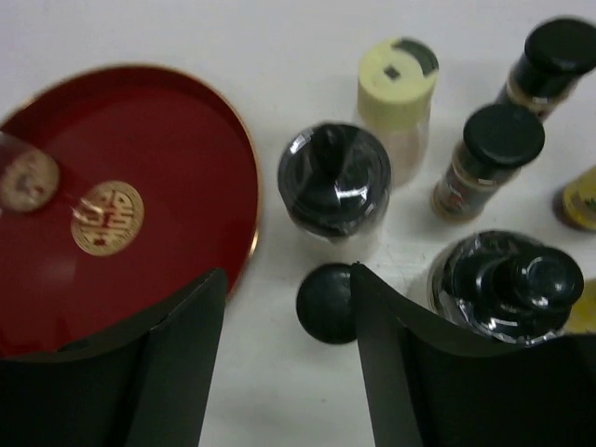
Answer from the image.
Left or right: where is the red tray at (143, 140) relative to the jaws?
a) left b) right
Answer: a)
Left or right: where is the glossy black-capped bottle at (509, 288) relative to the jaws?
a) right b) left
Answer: a)
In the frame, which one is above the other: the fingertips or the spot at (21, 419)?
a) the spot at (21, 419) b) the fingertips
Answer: b)
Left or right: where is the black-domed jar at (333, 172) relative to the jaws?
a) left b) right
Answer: b)
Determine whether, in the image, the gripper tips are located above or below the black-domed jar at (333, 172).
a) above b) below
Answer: b)
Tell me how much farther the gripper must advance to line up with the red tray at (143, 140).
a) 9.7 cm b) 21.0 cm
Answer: b)
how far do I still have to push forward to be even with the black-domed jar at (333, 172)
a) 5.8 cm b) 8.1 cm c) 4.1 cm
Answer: a)
